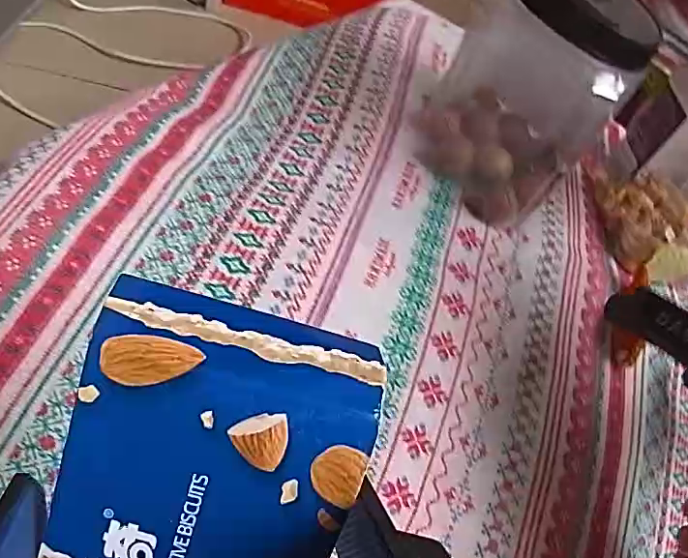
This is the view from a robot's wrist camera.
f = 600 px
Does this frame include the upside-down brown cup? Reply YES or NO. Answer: NO
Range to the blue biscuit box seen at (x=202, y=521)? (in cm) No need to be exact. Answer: 10 cm
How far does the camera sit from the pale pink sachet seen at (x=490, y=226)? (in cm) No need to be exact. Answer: Pale pink sachet not found
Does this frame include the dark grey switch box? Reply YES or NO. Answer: NO
